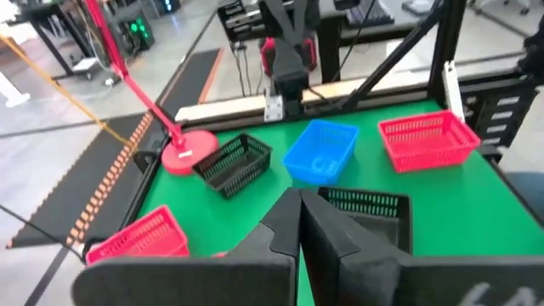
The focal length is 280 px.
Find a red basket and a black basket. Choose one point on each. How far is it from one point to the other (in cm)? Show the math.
Red basket: at (429, 140), depth ≈ 59.4 cm
Black basket: at (231, 167), depth ≈ 66.4 cm
Difference in the image plane ≈ 44.4 cm
Depth difference = 66.4 - 59.4 = 7.0 cm
Distance = sqrt(difference in the image plane^2 + depth difference^2) = sqrt(44.4^2 + 7.0^2) = 44.9 cm
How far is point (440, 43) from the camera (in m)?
0.62
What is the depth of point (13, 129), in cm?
329.1
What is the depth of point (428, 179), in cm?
52.2
